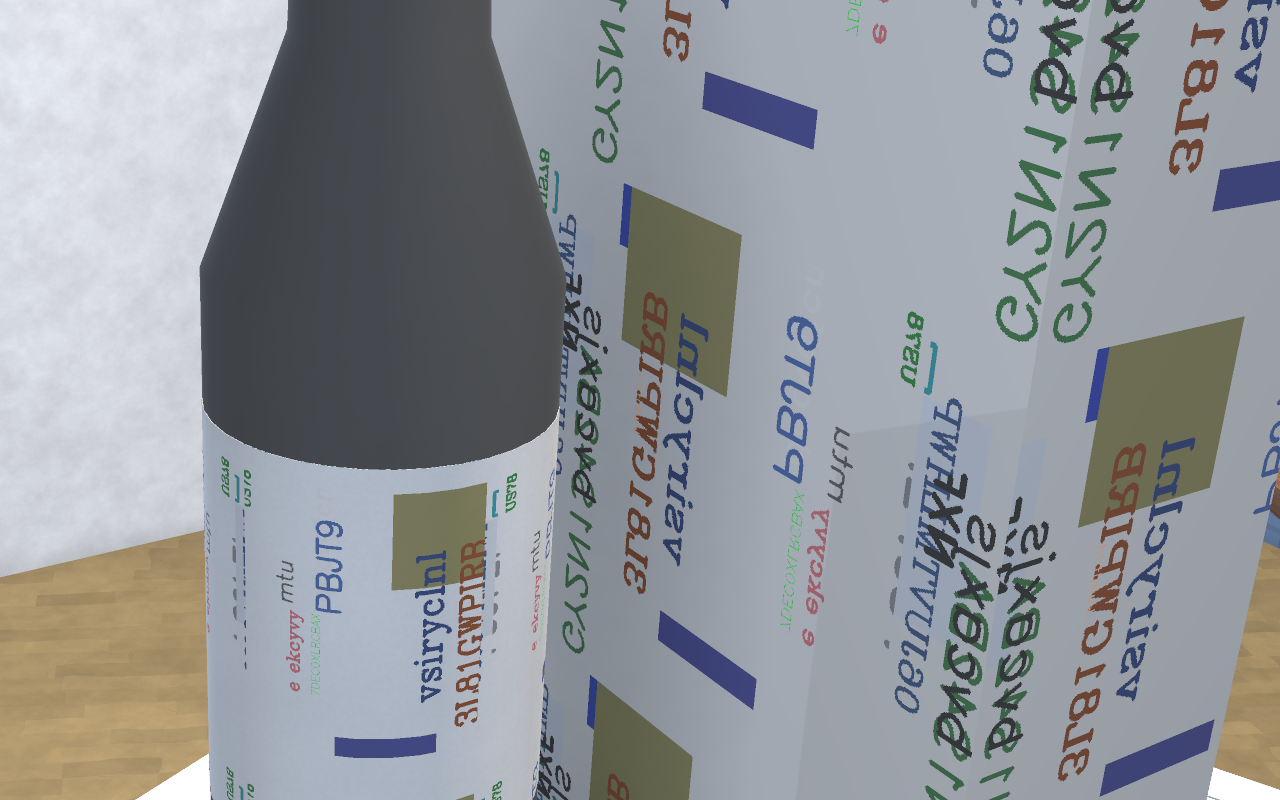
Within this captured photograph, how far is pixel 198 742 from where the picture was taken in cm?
284.7

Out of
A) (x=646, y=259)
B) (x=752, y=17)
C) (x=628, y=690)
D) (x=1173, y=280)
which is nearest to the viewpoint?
(x=1173, y=280)

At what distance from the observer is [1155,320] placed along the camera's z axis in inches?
10.59

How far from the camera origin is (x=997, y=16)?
0.251 metres

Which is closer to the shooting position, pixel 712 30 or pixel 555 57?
pixel 712 30

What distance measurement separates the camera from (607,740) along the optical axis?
36.5 centimetres

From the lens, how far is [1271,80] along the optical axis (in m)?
0.266

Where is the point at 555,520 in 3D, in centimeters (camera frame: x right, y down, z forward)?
(-1.7, 2.4, 36.7)

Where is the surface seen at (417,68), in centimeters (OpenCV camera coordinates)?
(-3.3, -5.0, 27.8)

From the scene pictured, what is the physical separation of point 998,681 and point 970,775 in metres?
0.016

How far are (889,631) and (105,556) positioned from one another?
3.270 metres

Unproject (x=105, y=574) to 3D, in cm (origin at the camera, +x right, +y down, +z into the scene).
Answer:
(-96.2, 31.4, 332.4)

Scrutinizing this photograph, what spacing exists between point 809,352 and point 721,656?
6.4 centimetres

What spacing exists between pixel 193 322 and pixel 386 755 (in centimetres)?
314.4

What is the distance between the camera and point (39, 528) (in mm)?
3301

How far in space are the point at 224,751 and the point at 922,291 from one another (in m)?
0.145

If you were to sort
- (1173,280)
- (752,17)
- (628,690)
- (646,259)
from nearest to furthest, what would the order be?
1. (1173,280)
2. (752,17)
3. (646,259)
4. (628,690)

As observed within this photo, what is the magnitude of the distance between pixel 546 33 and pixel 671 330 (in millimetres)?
62

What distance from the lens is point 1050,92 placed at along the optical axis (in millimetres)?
245

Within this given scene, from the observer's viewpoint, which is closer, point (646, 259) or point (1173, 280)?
point (1173, 280)

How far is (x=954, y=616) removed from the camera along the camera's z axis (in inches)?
10.93

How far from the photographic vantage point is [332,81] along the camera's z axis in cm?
27.8

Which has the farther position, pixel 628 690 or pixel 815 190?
pixel 628 690
